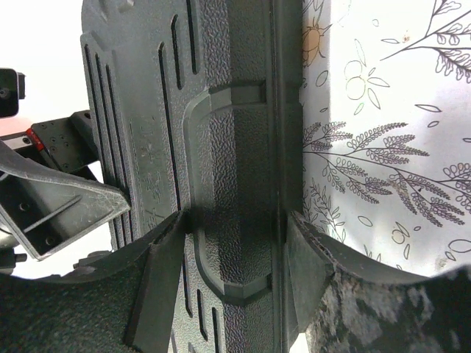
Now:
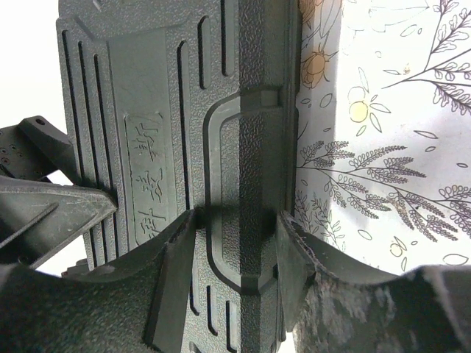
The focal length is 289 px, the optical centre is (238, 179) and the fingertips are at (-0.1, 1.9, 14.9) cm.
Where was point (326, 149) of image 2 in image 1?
[323, 131]
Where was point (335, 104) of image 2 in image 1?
[331, 82]
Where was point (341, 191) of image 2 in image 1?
[339, 175]
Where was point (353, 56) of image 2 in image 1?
[349, 28]
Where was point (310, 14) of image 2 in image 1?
out of view
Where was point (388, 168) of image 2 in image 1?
[389, 148]
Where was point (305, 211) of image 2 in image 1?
[303, 198]
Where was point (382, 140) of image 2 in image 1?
[381, 117]
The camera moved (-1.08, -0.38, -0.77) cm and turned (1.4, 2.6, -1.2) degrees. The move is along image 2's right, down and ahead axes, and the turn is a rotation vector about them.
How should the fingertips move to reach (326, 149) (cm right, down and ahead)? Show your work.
Same point in image 1: (323, 131)
Lens distortion: small
With the camera's turn undone = (323, 131) rotated by (-1.4, -2.6, 1.2) degrees = (310, 140)
Disparity in x = 310 - 326 = -16 px
Pixels from centre = 310 - 238 = 72 px
Depth = (focal length · move right - pixels from centre · move ahead) / disparity = (289 · (-1.08) - 72 · (-0.77)) / (-16) = (-312.12 - (-55.44)) / (-16) = -256.68 / (-16) = 16.0 cm
Right of the camera = (x - centre x) · depth / focal length = (326 - 238) · 16.0 / 289 = 4.9 cm
Down from the camera = (y - centre y) · depth / focal length = (149 - 179) · 16.0 / 289 = -1.7 cm
Offset = (right, down, depth) - fingertips = (4.9, -1.7, 16.0) - (-0.1, 1.9, 14.9) = (5.0, -3.6, 1.1) cm
Would closing now pinch that exact spot? no
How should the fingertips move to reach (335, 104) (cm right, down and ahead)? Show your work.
Same point in image 1: (331, 82)
Lens distortion: small
With the camera's turn undone = (331, 82) rotated by (-1.4, -2.6, 1.2) degrees = (318, 93)
Disparity in x = 318 - 335 = -17 px
Pixels from centre = 318 - 238 = 80 px
Depth = (focal length · move right - pixels from centre · move ahead) / disparity = (289 · (-1.08) - 80 · (-0.77)) / (-17) = (-312.12 - (-61.6)) / (-17) = -250.52 / (-17) = 14.7 cm
Right of the camera = (x - centre x) · depth / focal length = (335 - 238) · 14.7 / 289 = 4.9 cm
Down from the camera = (y - centre y) · depth / focal length = (104 - 179) · 14.7 / 289 = -3.8 cm
Offset = (right, down, depth) - fingertips = (4.9, -3.8, 14.7) - (-0.1, 1.9, 14.9) = (5.0, -5.7, -0.2) cm
Would closing now pinch that exact spot? no
